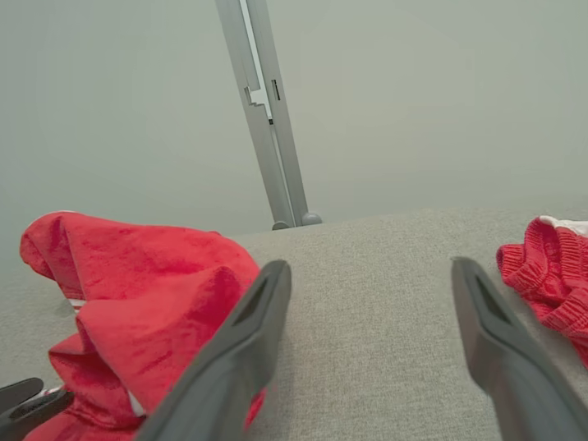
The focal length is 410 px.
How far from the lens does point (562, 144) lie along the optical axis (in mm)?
710

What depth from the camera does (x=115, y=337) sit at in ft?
0.677

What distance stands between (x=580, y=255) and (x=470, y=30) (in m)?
0.529

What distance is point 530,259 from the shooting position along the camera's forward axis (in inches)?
10.57

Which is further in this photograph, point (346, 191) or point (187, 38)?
point (346, 191)

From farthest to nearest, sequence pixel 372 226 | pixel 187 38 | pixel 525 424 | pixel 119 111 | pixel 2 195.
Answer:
pixel 2 195 → pixel 119 111 → pixel 187 38 → pixel 372 226 → pixel 525 424

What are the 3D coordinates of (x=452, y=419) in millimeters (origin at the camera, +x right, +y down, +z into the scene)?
(88, 112, 211)

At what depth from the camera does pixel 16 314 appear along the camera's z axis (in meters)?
0.416

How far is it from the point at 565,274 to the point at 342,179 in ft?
1.821

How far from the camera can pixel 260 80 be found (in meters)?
0.727

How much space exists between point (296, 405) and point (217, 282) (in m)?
0.089

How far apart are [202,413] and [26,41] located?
858mm

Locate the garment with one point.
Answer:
(143,307)

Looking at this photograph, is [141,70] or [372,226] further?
[141,70]

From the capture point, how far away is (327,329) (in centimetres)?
29.6

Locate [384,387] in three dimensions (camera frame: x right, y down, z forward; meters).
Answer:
(0.055, 0.104, 0.240)

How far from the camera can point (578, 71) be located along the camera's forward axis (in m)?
0.656

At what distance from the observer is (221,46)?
0.708m
